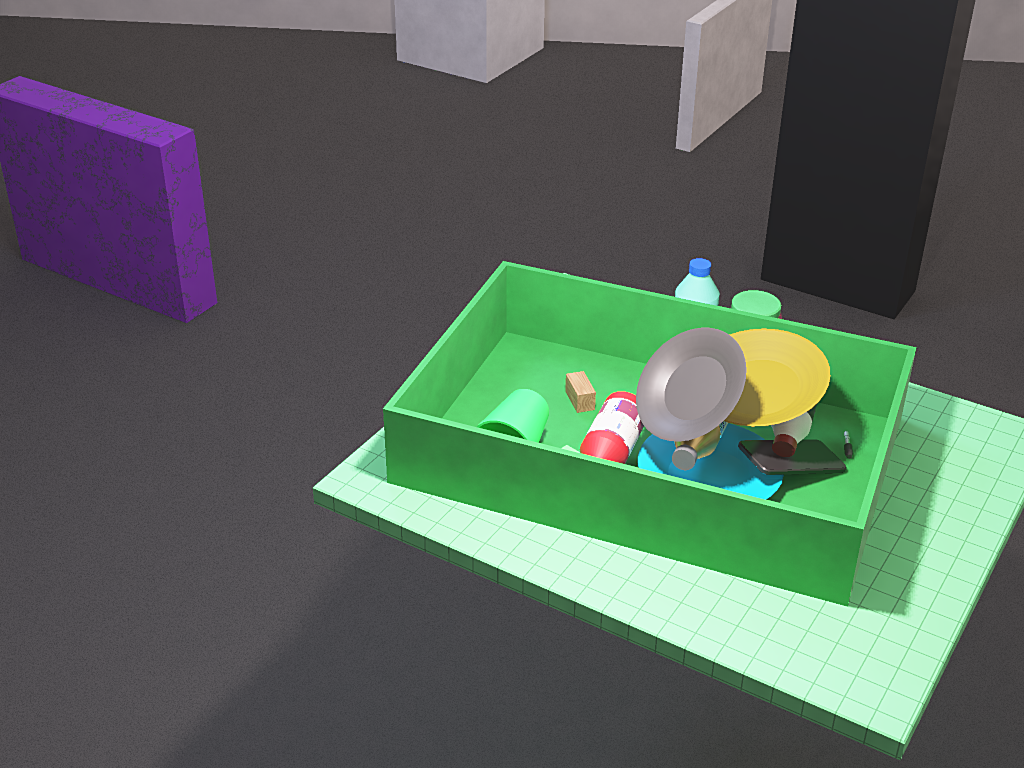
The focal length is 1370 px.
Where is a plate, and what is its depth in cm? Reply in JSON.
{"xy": [691, 384], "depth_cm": 176.4}
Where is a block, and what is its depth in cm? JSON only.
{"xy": [580, 392], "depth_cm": 190.5}
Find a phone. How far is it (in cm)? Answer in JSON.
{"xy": [799, 463], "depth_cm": 178.2}
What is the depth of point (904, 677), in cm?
152.3
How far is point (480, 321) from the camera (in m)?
1.966
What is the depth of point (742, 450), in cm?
177.9
